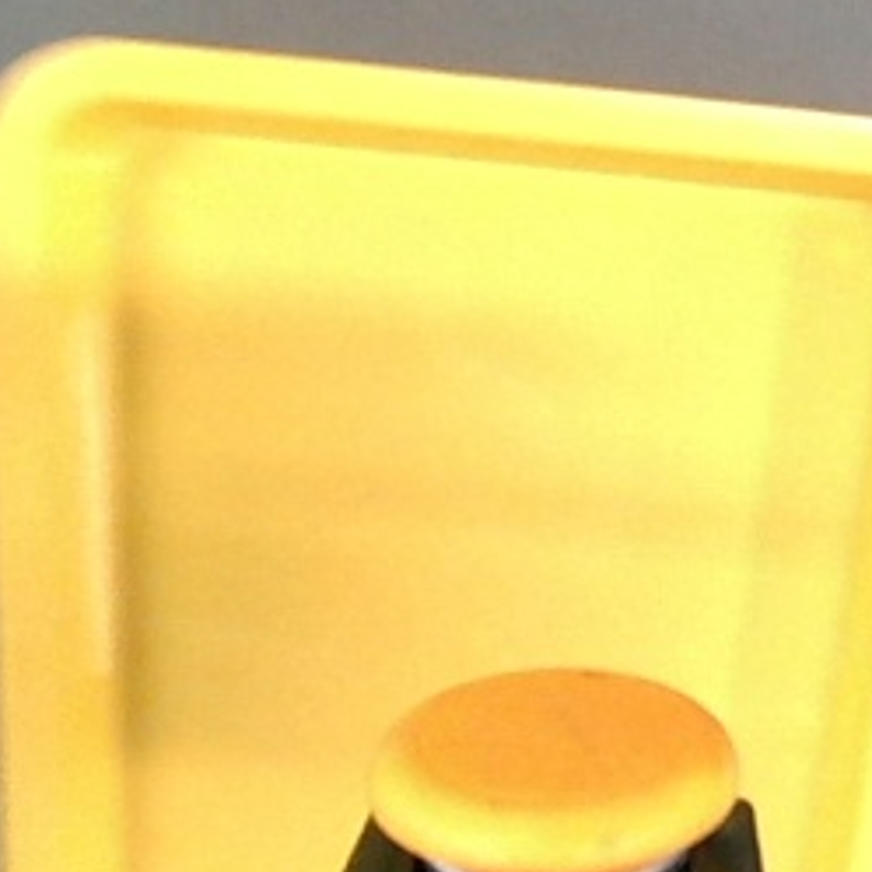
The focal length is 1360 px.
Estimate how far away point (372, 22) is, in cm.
36.1
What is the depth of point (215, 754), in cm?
41.9
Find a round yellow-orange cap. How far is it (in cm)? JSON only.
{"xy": [530, 779], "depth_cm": 14.0}
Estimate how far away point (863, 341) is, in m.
0.381
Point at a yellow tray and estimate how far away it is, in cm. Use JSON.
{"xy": [397, 379], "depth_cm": 38.6}
